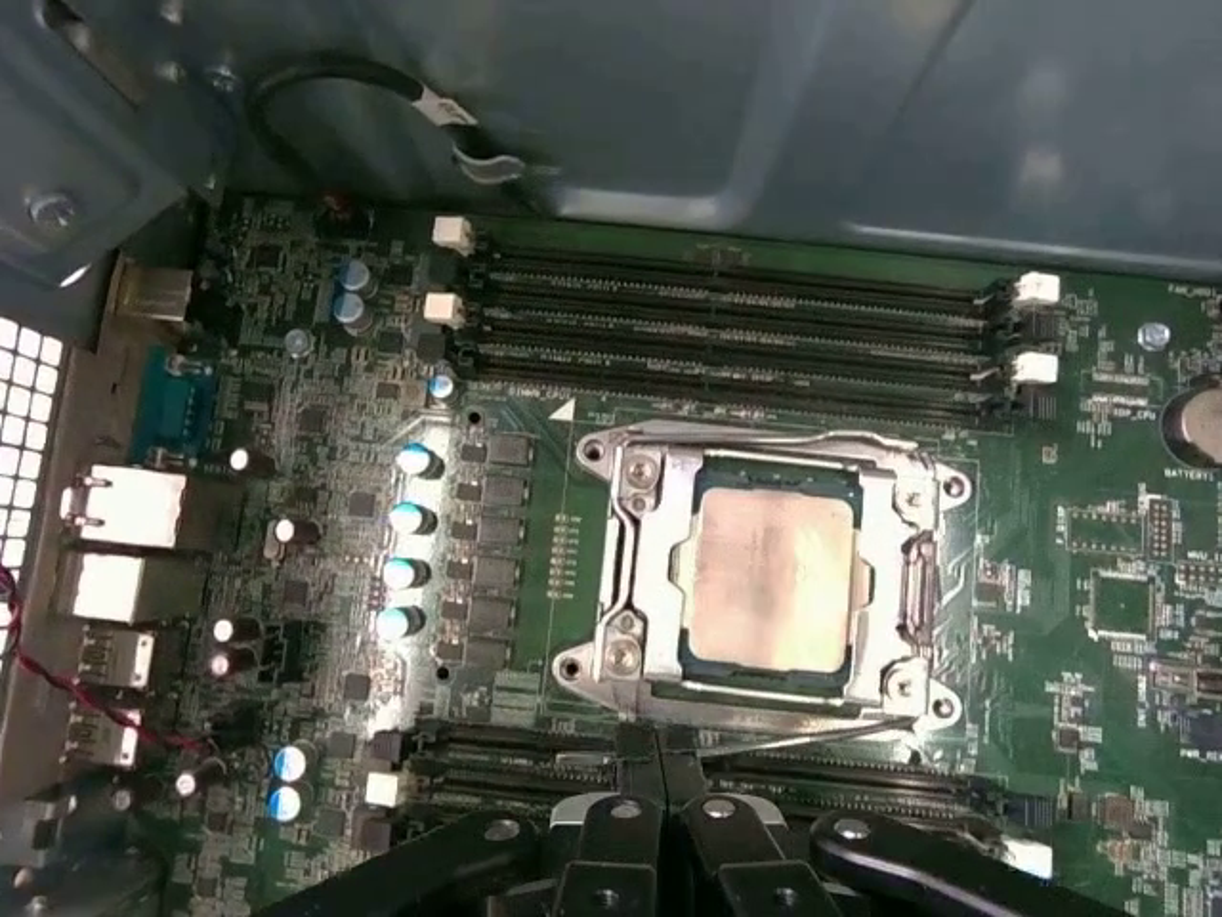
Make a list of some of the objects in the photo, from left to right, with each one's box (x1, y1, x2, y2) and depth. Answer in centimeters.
- green motherboard: [134, 199, 1222, 917], 19.6 cm
- black cable: [244, 52, 535, 210], 17.9 cm
- blue silver capacitor: [265, 785, 306, 825], 17.9 cm
- blue silver capacitor: [271, 741, 317, 783], 18.1 cm
- blue silver capacitor: [332, 292, 372, 336], 19.5 cm
- blue silver capacitor: [336, 258, 374, 296], 19.6 cm
- blue silver capacitor: [374, 606, 426, 644], 18.4 cm
- blue silver capacitor: [382, 558, 430, 590], 18.6 cm
- blue silver capacitor: [388, 502, 437, 535], 18.8 cm
- blue silver capacitor: [395, 443, 443, 478], 19.0 cm
- blue silver capacitor: [428, 365, 458, 403], 19.2 cm
- black memory slot: [472, 353, 1010, 426], 19.7 cm
- black memory slot: [475, 283, 985, 353], 20.0 cm
- black memory slot: [477, 313, 983, 392], 19.9 cm
- black memory slot: [487, 248, 983, 317], 20.0 cm
- black memory slot: [705, 755, 987, 800], 18.5 cm
- black memory slot: [710, 776, 974, 818], 18.4 cm

